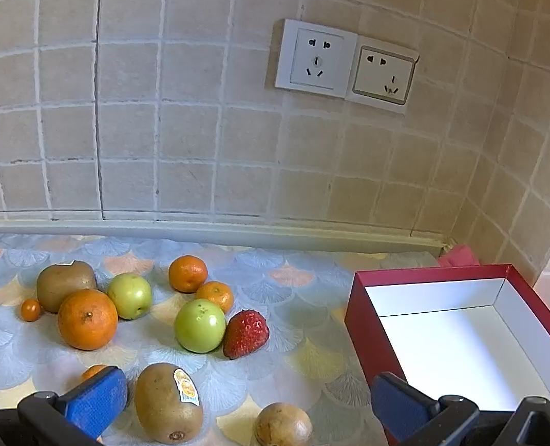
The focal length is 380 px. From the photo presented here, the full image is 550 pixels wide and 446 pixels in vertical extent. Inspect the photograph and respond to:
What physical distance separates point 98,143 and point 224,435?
13.94 inches

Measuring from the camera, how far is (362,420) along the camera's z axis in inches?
11.80

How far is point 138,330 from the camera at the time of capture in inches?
13.52

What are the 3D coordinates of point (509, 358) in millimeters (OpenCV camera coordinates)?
(276, 145, 365)

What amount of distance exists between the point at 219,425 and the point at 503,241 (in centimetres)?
41.5

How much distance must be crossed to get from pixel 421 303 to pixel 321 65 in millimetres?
295

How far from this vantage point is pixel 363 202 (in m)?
0.522

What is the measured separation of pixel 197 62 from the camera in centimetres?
39.5

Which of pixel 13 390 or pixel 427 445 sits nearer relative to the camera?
pixel 427 445

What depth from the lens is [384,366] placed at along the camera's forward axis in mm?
303

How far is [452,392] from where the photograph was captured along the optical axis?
0.328 metres

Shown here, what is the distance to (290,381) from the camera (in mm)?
327

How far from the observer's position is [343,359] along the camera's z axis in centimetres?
35.8

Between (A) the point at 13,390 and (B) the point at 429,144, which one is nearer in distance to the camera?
(A) the point at 13,390

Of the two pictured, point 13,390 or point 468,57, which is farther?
point 468,57

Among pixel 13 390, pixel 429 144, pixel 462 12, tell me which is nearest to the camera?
pixel 13 390

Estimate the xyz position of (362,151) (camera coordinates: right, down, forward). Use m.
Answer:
(0.112, -0.093, 0.481)

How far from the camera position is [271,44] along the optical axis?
0.397 meters

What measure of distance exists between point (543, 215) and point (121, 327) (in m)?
0.488

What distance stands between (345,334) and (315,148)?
22.7cm

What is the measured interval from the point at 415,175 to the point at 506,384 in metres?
0.298

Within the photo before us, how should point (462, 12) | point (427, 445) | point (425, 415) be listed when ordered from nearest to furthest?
point (427, 445) < point (425, 415) < point (462, 12)

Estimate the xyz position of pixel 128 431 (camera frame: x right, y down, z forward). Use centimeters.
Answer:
(-11.4, 16.0, 25.0)
